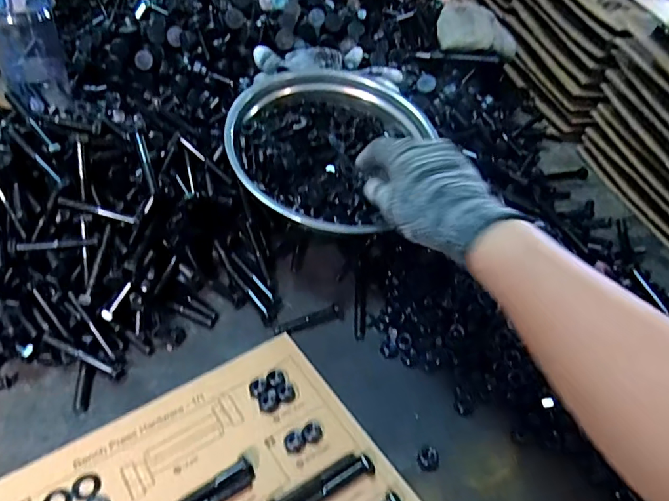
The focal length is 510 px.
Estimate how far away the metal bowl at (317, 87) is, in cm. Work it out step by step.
Endpoints: (223, 137), (438, 137)
Real size: about 22.6 cm
Size in pixels = 438 - 223 = 215 px
Depth = focal length * real size / size in pixels = 510 * 22.6 / 215 = 53.6 cm
